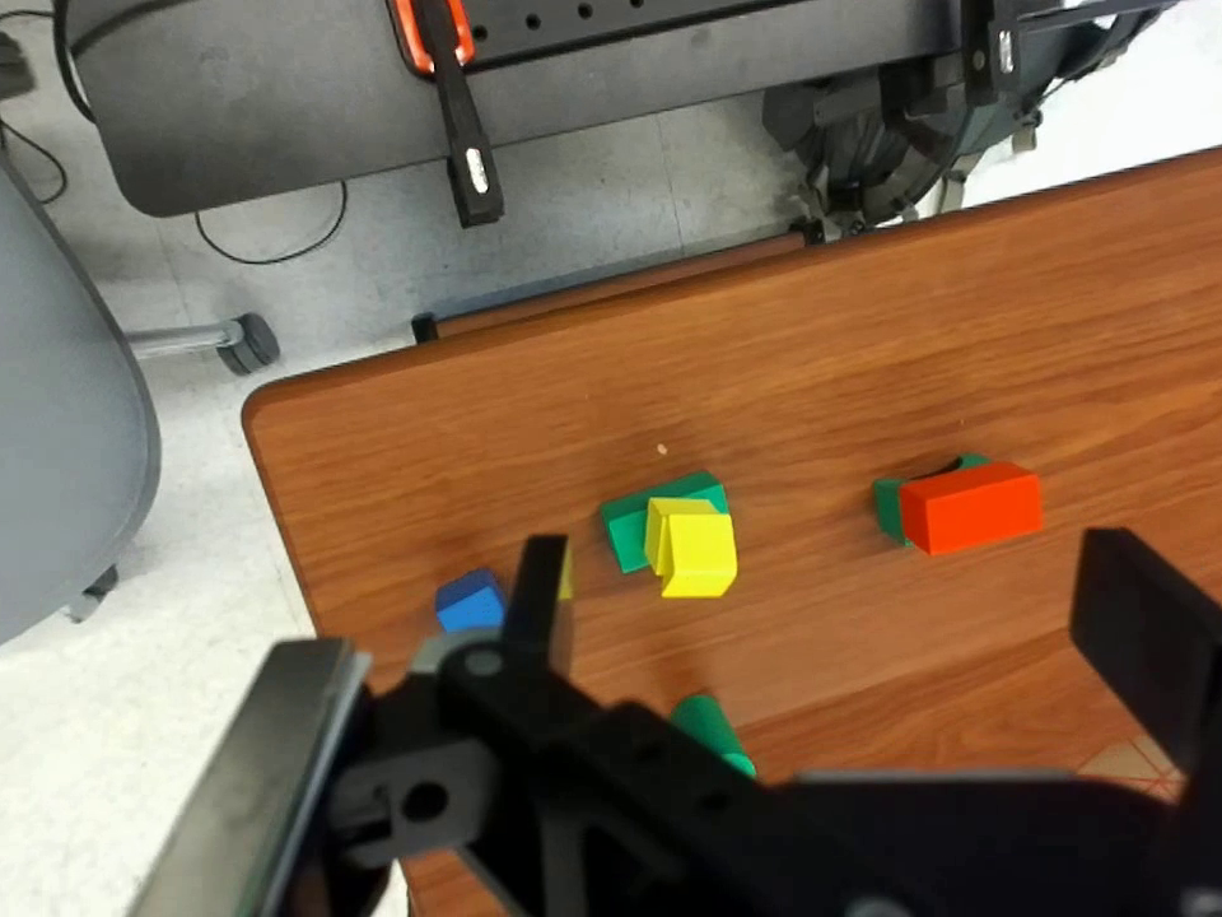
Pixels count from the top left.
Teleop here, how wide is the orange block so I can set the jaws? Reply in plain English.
The span of the orange block from edge to edge is 0.041 m.

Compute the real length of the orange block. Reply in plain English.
The maximum extent of the orange block is roughly 0.070 m.

